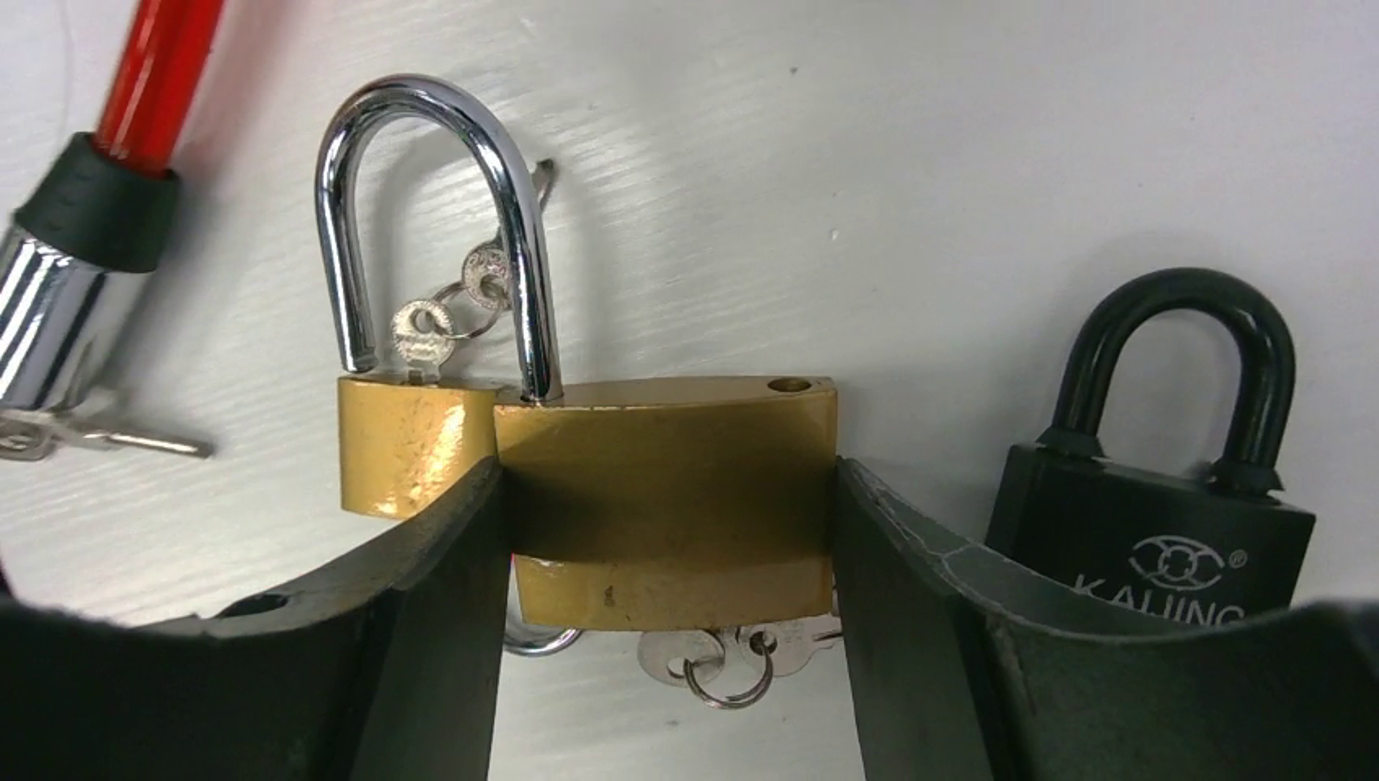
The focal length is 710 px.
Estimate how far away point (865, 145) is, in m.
0.14
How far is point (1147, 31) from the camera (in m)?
0.14
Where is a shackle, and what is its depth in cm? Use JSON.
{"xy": [389, 98], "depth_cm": 13.5}
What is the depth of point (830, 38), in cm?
14.2
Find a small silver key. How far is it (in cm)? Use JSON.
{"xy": [667, 654], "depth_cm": 16.6}
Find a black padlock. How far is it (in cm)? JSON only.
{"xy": [1179, 545], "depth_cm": 12.7}
